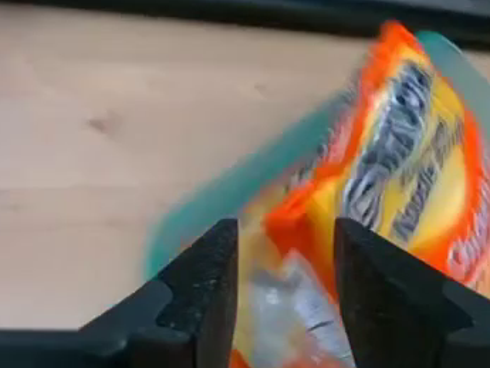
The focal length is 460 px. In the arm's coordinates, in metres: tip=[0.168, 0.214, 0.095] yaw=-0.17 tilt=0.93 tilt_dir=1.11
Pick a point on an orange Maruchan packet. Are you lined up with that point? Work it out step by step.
Orange Maruchan packet: at (399, 174)
Going straight down, the gripper lands at: (176, 317)
Offset right in the picture ≈ 0.054 m
Offset up in the picture ≈ 0.035 m
Picture right, in the arm's axes = (cos(yaw), sin(yaw)) = (cos(-0.17), sin(-0.17)) = (0.986, -0.169)
Picture up, in the arm's axes = (-sin(yaw), cos(yaw)) = (0.169, 0.986)
Move = offset right × picture right + offset up × picture up = 0.054 × (0.986, -0.169) + 0.035 × (0.169, 0.986) = (0.059, 0.025) m
Goal = tip + move = (0.168, 0.214) + (0.059, 0.025) = (0.227, 0.239) m
Distance to move = √(0.059² + 0.025²) = 0.064 m
Lined up (within 0.02 m)? 0.064 ≥ 0.02, so no
